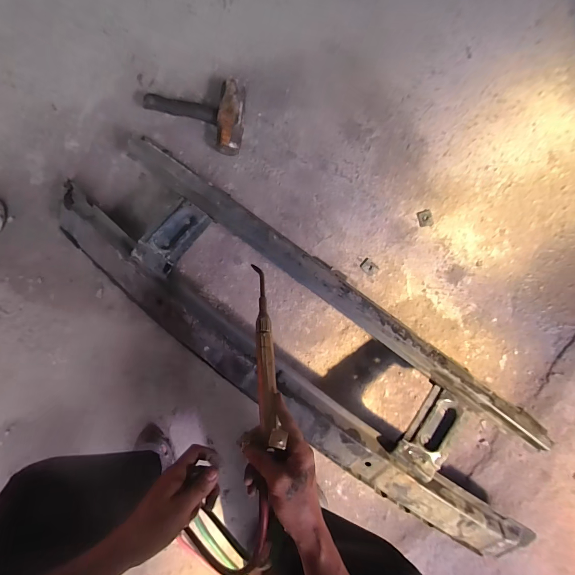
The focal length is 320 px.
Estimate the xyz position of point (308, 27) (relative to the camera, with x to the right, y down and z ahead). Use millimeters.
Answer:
(47, -645, 901)

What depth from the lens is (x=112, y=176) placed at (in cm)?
84.6

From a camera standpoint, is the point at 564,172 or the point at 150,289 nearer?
the point at 150,289

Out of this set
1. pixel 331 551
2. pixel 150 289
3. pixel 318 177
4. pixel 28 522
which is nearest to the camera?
pixel 331 551

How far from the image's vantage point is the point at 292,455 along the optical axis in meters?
0.387

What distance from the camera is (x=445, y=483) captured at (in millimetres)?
669

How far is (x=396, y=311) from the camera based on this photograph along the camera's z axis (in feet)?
2.685

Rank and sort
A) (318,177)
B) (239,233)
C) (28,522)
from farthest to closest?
(318,177), (239,233), (28,522)

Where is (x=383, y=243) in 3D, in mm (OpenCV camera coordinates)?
(232, -100, 837)

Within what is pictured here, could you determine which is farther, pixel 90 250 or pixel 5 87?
pixel 5 87

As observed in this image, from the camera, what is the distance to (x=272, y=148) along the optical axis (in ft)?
2.814

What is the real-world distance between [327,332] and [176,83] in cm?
74.7

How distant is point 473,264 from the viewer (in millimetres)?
836

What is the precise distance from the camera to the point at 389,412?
31.40 inches

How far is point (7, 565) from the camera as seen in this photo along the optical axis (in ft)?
1.254

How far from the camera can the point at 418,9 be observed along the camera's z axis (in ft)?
2.937

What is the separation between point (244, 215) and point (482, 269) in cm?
58.9

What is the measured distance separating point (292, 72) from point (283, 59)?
40 millimetres

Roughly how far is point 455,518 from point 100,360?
2.920ft

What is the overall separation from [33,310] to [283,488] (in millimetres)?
807

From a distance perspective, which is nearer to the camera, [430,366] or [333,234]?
[430,366]

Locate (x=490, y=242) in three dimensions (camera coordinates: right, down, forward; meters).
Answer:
(0.490, -0.100, 0.846)

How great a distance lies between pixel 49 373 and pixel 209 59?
0.906 meters
